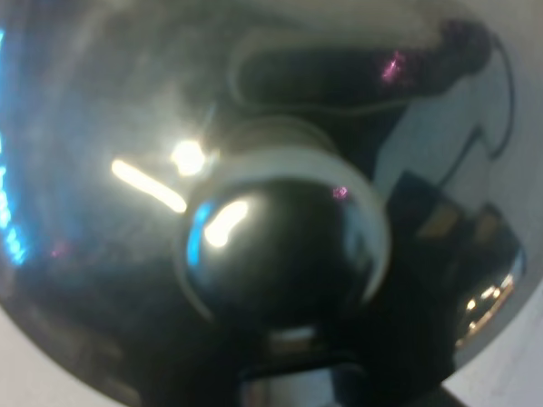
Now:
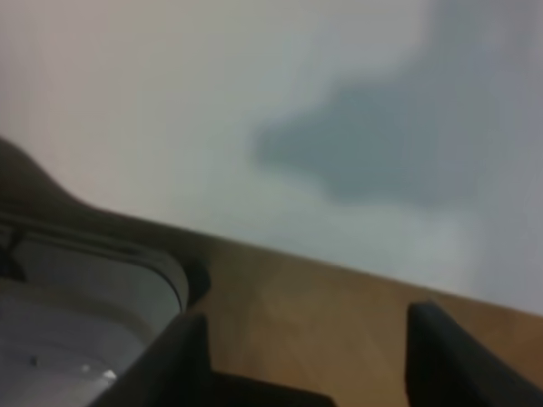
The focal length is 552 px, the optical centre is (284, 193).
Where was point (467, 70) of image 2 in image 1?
out of view
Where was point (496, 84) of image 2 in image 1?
out of view
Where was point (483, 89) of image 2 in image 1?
out of view
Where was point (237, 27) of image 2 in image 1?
out of view
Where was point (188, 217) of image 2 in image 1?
out of view
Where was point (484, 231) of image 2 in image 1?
out of view
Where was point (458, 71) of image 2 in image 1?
out of view
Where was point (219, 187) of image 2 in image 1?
out of view
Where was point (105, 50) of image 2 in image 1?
out of view
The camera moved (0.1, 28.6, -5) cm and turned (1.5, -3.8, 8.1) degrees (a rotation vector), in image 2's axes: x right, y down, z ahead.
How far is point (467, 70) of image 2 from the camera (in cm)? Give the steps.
Match in image 1: out of view, so can't triangulate
Depth by eye: about 29.7 cm
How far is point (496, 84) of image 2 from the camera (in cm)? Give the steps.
Match in image 1: out of view, so can't triangulate
Depth by eye: about 29.9 cm
